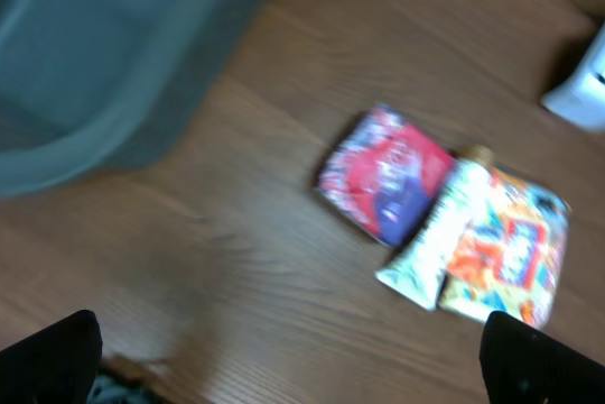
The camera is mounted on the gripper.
<question>sideways move needed to align with the white tube at (413, 274)? Round it.</question>
<answer>right 6 inches</answer>
<question>fingertips to the white tube at (413, 274), forward component along the approach axis only? Round it.</question>
<answer>approximately 11 inches</answer>
